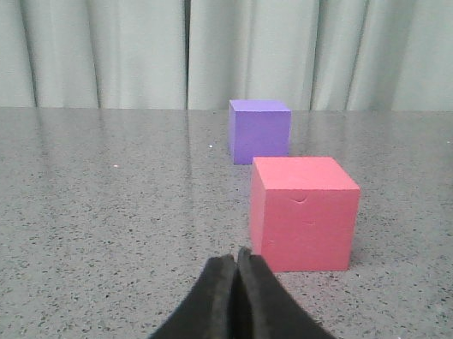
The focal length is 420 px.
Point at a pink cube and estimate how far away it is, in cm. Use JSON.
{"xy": [305, 199], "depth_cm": 25.4}
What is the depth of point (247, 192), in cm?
39.6
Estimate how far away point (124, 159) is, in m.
0.47
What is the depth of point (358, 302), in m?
0.25
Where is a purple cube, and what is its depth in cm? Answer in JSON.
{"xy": [259, 123], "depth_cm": 44.6}
